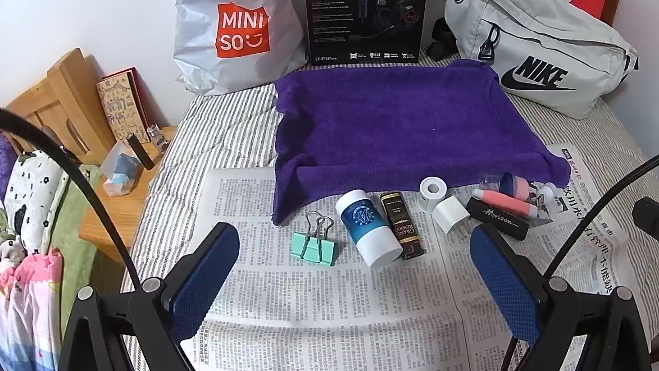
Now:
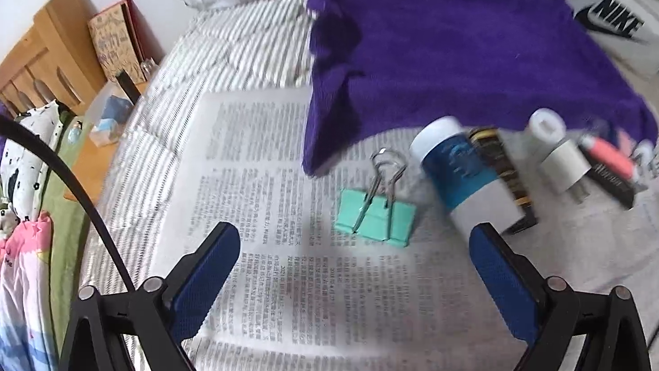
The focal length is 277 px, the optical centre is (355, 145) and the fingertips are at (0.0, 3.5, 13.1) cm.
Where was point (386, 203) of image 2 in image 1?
[316, 241]
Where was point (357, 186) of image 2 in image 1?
[304, 231]
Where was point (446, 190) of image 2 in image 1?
[352, 233]
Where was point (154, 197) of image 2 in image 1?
[179, 238]
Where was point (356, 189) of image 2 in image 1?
[302, 233]
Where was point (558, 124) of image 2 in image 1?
[442, 185]
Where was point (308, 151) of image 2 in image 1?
[274, 212]
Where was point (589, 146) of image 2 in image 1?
[479, 196]
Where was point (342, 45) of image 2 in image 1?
[299, 137]
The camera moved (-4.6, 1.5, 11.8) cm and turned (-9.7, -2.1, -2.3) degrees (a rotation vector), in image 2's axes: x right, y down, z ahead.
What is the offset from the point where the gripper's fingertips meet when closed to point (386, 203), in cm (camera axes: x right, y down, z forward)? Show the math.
Match in image 1: (316, 241)
Lens distortion: small
Corrected for the turn = (316, 241) rotated by (9.7, 2.1, 2.3) degrees = (325, 189)
Shift in x = 325 − 386 = -61 px
Pixels from centre = 325 − 355 = -30 px
Depth = (focal length × move right − pixels from centre × move ahead) ÷ shift = (277 × (-4.6) − (-30) × 11.8) ÷ (-61) = (-1274.2 − (-354)) ÷ (-61) = -920.2 ÷ (-61) = 15.1 cm
Right of the camera = (x − centre x) × depth ÷ focal length = (386 − 355) × 15.1 ÷ 277 = 1.7 cm
Down from the camera = (y − centre y) × depth ÷ focal length = (203 − 145) × 15.1 ÷ 277 = 3.2 cm
From the fingertips = (right, down, depth) − fingertips = (1.7, 3.2, 15.1) − (0.0, 3.5, 13.1) = (1.7, -0.3, 2.0) cm
Between the fingers? no
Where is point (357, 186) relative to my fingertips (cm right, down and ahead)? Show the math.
Match in image 1: (304, 231)
Lens distortion: too large to triangulate
Depth by eye ≈ 17.4 cm
Right of the camera = (x − centre x) × depth ÷ focal length = (357 − 355) × 17.4 ÷ 277 = 0.1 cm
Down from the camera = (y − centre y) × depth ÷ focal length = (186 − 145) × 17.4 ÷ 277 = 2.6 cm
From the fingertips = (right, down, depth) − fingertips = (0.1, 2.6, 17.4) − (0.0, 3.5, 13.1) = (0.1, -0.9, 4.3) cm
Between the fingers? no
